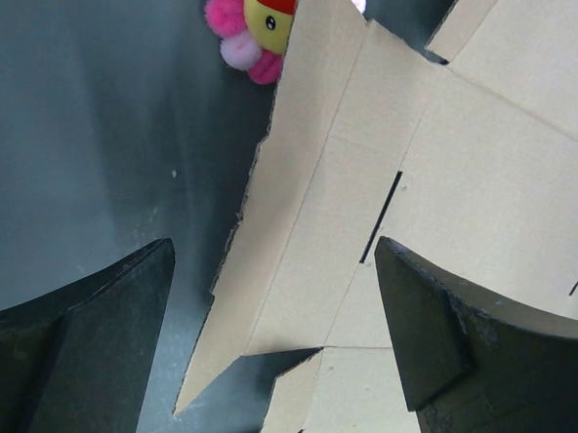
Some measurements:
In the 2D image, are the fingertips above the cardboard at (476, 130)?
no
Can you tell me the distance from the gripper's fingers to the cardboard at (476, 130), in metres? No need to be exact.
0.16
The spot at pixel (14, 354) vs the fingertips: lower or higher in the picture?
lower
